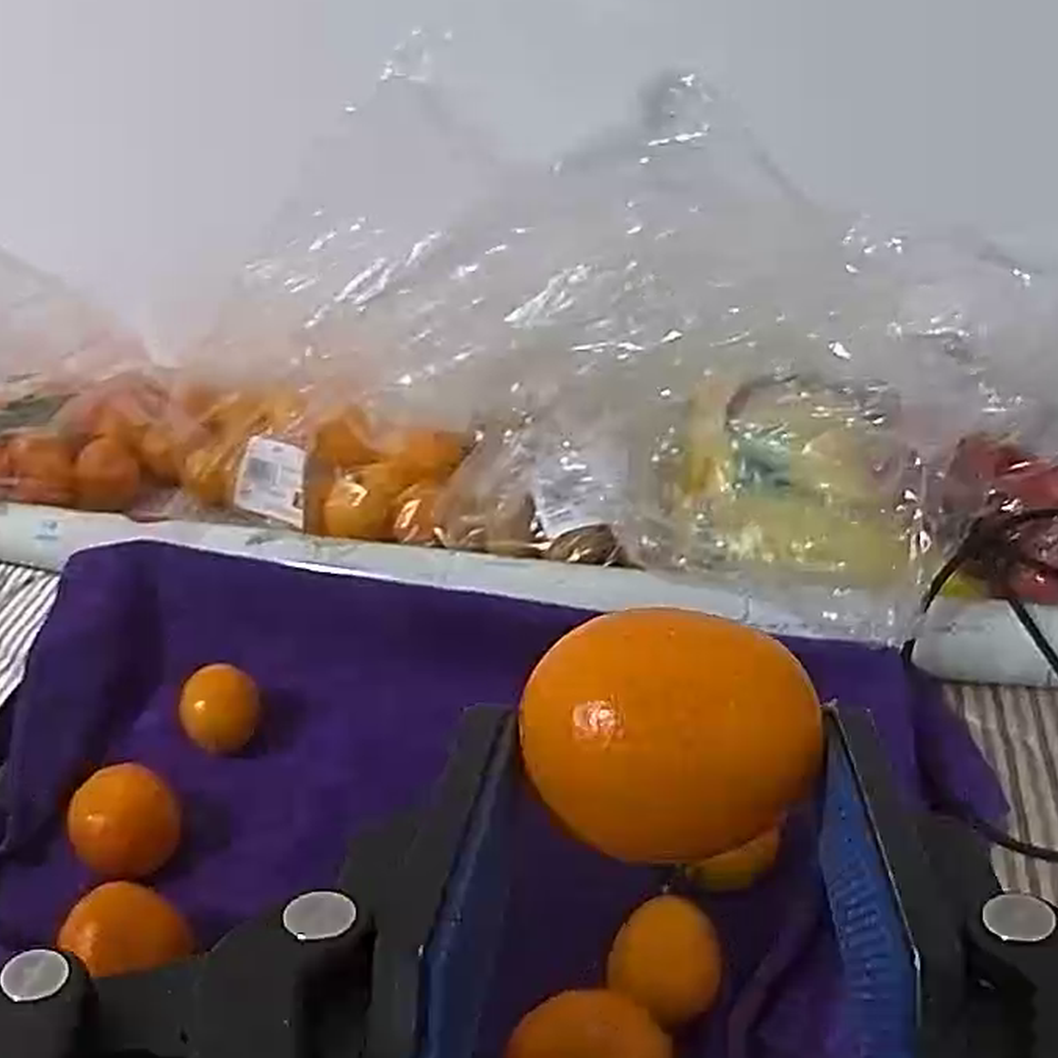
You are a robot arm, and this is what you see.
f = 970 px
Q1. I'm wondering whether the orange located at (671, 734) is less wide than 19 millimeters.
A1. No

Q2. how far away is the orange located at (671, 734) from the camera in this shot
Answer in a sentence.
A2. Measured from the camera, the orange located at (671, 734) is 103 millimeters away.

